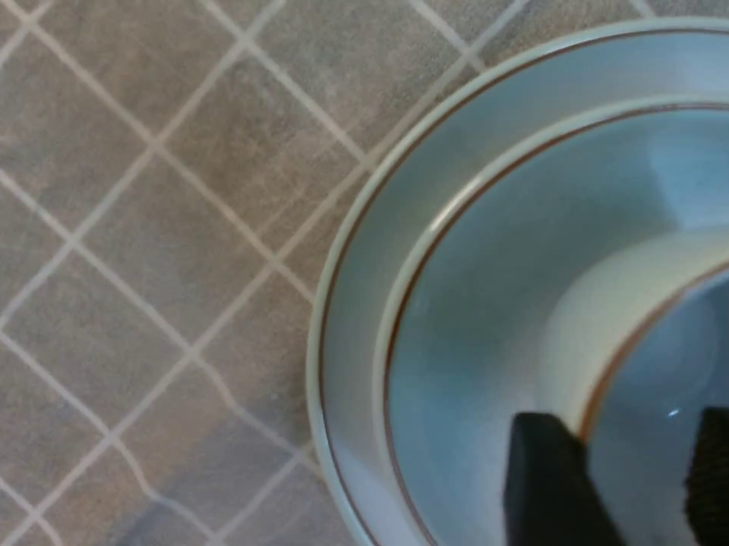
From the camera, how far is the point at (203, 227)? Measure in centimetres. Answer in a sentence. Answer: The estimated depth of the point at (203, 227) from the camera is 20.0 centimetres.
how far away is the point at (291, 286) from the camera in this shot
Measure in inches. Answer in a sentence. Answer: The range from the camera to the point at (291, 286) is 7.9 inches.
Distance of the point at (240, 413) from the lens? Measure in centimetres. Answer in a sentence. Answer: The depth of the point at (240, 413) is 20.8 centimetres.
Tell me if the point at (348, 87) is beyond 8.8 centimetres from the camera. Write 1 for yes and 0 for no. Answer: 1
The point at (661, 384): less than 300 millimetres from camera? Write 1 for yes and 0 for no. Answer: 1
